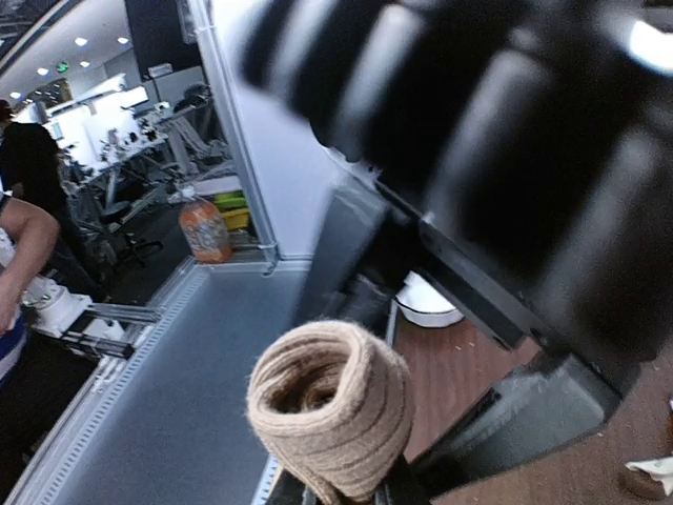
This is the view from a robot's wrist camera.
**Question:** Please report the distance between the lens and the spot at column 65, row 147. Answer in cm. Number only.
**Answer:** 256.4

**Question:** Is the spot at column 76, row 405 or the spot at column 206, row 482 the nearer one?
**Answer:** spot at column 206, row 482

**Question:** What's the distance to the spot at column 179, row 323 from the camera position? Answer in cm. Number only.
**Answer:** 67.9

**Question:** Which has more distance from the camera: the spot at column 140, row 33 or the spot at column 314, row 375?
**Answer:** spot at column 140, row 33

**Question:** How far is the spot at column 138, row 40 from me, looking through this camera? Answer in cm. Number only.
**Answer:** 56.8

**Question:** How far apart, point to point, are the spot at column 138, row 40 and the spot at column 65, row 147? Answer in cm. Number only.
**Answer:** 299.7

